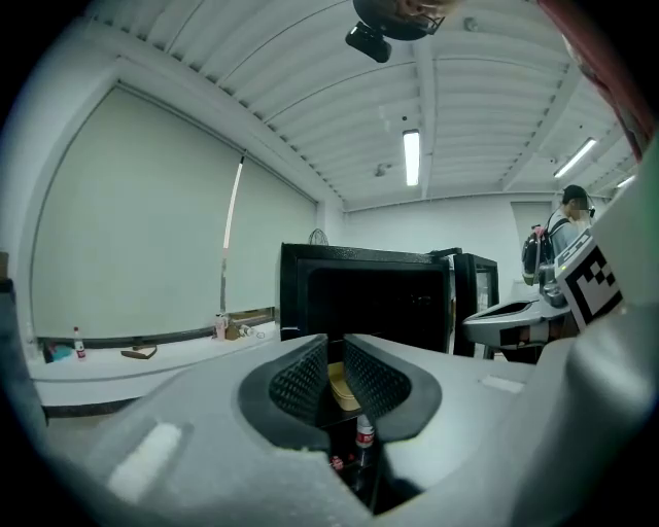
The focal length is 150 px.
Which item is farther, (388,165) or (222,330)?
(388,165)

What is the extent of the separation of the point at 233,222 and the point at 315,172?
5.959ft

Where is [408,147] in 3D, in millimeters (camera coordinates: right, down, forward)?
(1018, -1488, 1655)

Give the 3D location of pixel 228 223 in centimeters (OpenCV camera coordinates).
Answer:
(-113.0, -40.4, 150.6)

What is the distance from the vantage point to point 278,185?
219.2cm

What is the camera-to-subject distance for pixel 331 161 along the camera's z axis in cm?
234.3

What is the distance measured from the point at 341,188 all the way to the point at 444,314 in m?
3.324

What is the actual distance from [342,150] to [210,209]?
2.000m

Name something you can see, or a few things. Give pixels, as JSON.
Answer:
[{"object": "small bottle", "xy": [363, 432]}, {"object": "person", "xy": [560, 232]}, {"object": "yellowish tub", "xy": [337, 382]}]

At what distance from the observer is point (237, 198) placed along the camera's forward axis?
1.600 metres

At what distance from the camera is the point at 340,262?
8.18 inches

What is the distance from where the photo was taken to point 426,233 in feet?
9.735

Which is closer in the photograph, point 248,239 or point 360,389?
point 360,389

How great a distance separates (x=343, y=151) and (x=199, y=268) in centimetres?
246.0

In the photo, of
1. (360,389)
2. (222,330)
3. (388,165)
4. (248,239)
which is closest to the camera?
(360,389)

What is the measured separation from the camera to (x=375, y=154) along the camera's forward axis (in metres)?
2.142

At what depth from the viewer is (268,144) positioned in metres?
1.656

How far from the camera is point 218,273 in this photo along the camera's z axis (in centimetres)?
140.5
